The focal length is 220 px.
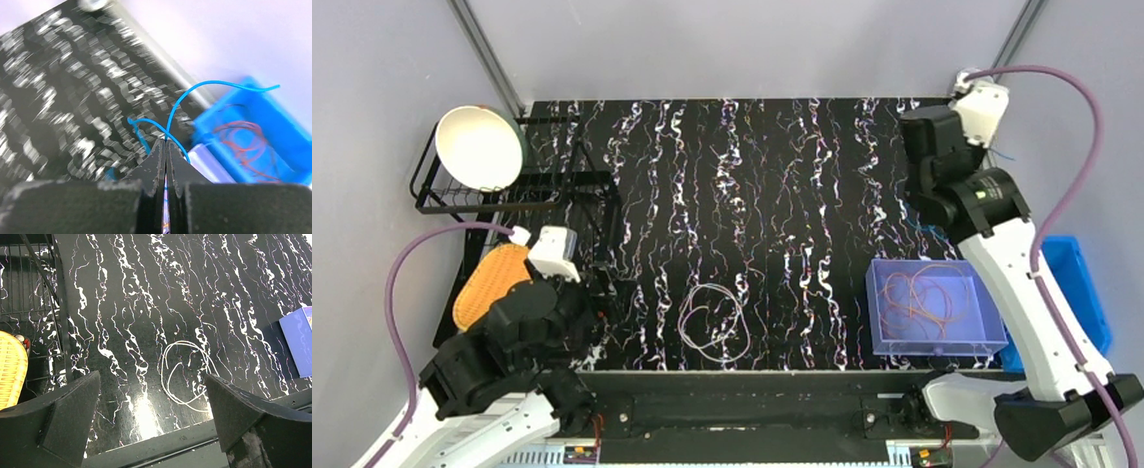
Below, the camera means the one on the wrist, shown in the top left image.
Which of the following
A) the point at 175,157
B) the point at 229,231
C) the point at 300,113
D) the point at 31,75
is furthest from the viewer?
the point at 31,75

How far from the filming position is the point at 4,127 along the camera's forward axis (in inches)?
19.11

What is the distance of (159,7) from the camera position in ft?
1.651

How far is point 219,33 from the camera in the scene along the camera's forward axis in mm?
412

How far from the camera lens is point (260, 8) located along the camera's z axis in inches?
12.46

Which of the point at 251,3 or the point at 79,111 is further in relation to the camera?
the point at 79,111

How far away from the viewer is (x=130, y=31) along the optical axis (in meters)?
0.579

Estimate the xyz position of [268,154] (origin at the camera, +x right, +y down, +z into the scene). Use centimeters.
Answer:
(25.4, 8.4, 48.5)

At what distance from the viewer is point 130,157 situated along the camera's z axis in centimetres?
47.6

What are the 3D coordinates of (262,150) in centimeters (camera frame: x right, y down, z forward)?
(24.2, 7.6, 48.7)

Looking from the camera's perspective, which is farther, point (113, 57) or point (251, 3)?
point (113, 57)

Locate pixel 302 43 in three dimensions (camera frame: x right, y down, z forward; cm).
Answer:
(20.9, -10.4, 30.1)

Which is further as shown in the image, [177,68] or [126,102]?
[177,68]

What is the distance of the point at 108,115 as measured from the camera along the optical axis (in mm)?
503

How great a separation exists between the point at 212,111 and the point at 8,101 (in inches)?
17.46

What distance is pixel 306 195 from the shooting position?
32 mm

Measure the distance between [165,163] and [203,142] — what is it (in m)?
0.317

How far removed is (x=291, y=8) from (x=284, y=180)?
0.353m

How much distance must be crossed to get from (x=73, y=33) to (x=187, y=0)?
1.001ft

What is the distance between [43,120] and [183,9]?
37.9cm

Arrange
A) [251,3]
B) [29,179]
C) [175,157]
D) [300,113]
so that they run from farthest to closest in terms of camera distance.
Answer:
[29,179], [300,113], [251,3], [175,157]

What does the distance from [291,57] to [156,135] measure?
297 mm

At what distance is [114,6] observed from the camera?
0.602m
